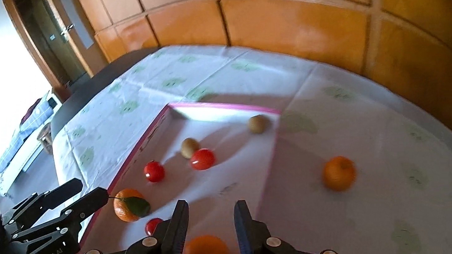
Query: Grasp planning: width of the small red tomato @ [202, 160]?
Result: 3.0 centimeters.
